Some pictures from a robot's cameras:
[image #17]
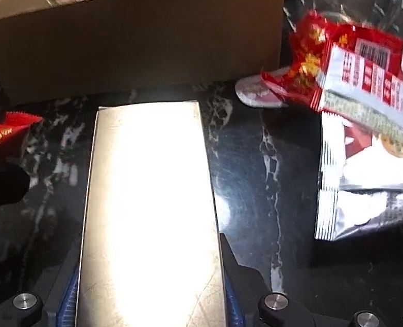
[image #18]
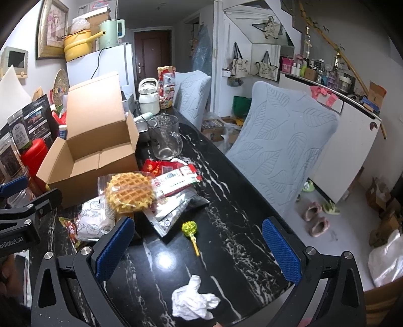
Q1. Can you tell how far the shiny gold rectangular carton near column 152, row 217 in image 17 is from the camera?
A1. 10.7 centimeters

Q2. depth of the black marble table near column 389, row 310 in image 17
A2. 13.3 centimeters

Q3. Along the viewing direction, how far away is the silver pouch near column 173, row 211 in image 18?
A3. 26.2 centimeters

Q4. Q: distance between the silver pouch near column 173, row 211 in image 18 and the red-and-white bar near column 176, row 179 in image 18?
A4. 6.9 centimeters

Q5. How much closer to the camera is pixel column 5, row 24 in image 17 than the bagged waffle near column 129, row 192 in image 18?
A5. 6.5 centimeters

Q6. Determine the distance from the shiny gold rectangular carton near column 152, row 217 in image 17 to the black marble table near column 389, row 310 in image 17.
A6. 13.4 centimeters

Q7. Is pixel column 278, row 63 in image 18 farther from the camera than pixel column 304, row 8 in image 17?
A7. yes

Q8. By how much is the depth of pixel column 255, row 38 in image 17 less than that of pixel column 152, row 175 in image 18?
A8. 10.0 centimeters

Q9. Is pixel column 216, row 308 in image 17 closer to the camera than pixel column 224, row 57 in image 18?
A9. yes

